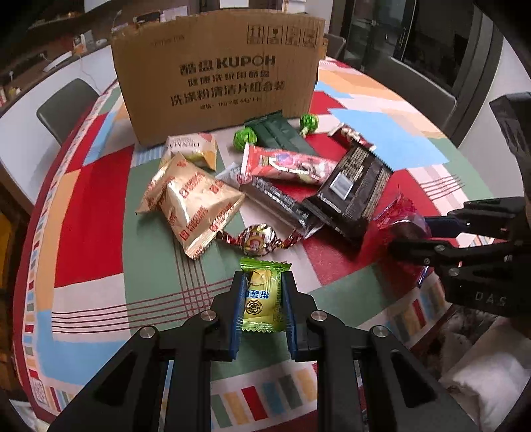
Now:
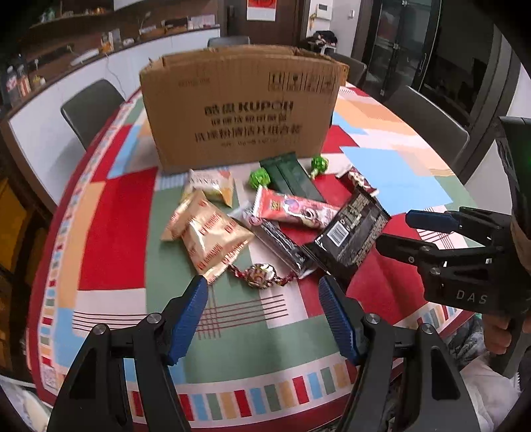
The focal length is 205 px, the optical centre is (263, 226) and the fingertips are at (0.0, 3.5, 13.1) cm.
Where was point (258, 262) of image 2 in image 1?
[253, 223]
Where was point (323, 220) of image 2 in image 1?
[322, 174]
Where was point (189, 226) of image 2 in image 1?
[167, 189]
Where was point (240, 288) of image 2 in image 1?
[233, 259]
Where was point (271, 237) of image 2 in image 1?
[265, 194]
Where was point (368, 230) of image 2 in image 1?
[373, 182]
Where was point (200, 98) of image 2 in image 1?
[174, 56]
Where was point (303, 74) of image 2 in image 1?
[283, 27]
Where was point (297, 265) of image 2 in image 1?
[300, 222]
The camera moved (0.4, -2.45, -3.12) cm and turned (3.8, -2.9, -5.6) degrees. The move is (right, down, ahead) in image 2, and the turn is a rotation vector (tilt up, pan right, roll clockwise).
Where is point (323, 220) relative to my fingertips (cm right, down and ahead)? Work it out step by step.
Match in image 1: (322, 174)
Lens distortion: too large to triangulate
Depth ≈ 21.3 cm
Right of the camera ≈ 6.5 cm
Down from the camera ≈ -0.6 cm
Offset = (right, down, depth) - fingertips = (6.5, -0.6, 21.3) - (0.0, 3.5, 13.1) = (6.5, -4.1, 8.2) cm
Would the fingertips close on that exact spot? no
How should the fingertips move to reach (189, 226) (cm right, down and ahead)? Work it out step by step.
Match in image 1: (167, 189)
Lens distortion: too large to triangulate
Depth ≈ 17.1 cm
Right of the camera ≈ -6.4 cm
Down from the camera ≈ 0.0 cm
Offset = (right, down, depth) - fingertips = (-6.4, 0.0, 17.1) - (0.0, 3.5, 13.1) = (-6.4, -3.5, 4.0) cm
Would the fingertips close on that exact spot? no
